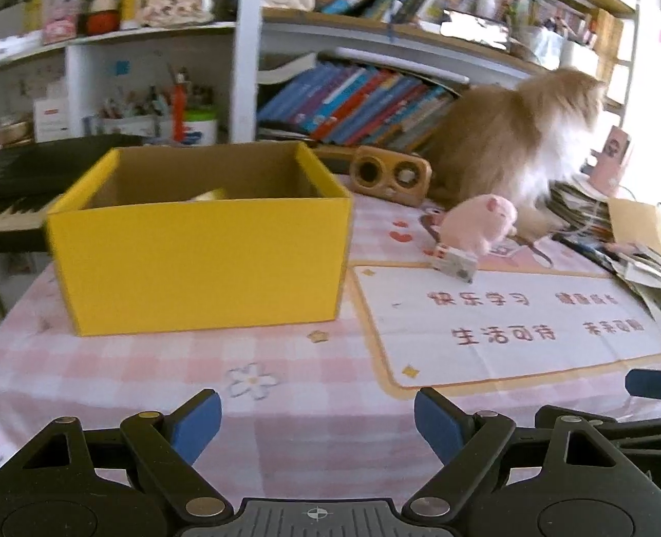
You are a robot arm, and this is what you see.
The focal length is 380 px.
**Question:** how far is the yellow box @ 200,267 from the bench @ 318,409 in real life
**Answer:** 13.6 cm

**Question:** Work out whether the spot at pixel 220,324 or the spot at pixel 161,87 is the more distant one.
**Answer:** the spot at pixel 161,87

**Question:** Estimate the true distance between the spot at pixel 220,324 and the spot at pixel 297,255.
**Answer:** 8.9 cm

**Question:** 50 cm: is the bench @ 318,409 farther than that from the camera?
**Answer:** no

**Question:** Which has more distance from the camera: the yellow box @ 200,267 or the spot at pixel 329,156?
**Answer:** the spot at pixel 329,156

